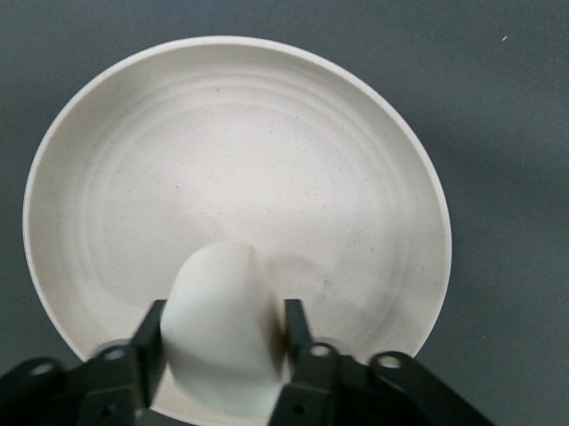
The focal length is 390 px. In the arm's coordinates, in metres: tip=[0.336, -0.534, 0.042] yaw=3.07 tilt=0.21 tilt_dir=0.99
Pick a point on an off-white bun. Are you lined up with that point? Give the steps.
Off-white bun: pixel (222, 322)
Spot straight below the gripper: (228, 337)
Offset right in the image ≈ 0.001 m
Offset up in the image ≈ 0.021 m
Image right, in the arm's axes = (cos(yaw), sin(yaw)) = (cos(3.07), sin(3.07)) = (-0.997, 0.072)
Image up, in the arm's axes = (-sin(yaw), cos(yaw)) = (-0.072, -0.997)
Move = offset right × image right + offset up × image up = 0.001 × (-0.997, 0.072) + 0.021 × (-0.072, -0.997) = (-0.003, -0.021) m
New position = tip + move = (0.336, -0.534) + (-0.003, -0.021) = (0.333, -0.555) m
Distance to move = √((-0.003)² + (-0.021)²) = 0.021 m
Lined up (within 0.02 m)? 0.021 ≥ 0.02, so no
